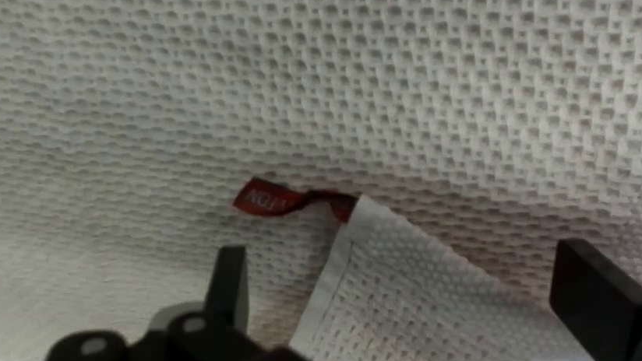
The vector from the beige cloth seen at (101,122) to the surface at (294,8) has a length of 77 millimeters.
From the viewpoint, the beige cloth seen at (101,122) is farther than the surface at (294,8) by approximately 29 millimeters.
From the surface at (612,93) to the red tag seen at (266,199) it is 102 millimeters.
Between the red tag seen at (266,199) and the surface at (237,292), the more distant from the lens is the red tag seen at (266,199).
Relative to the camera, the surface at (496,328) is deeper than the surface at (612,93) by 25 millimeters.
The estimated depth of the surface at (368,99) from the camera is 168 millimeters.
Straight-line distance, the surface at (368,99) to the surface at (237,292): 70 millimeters.
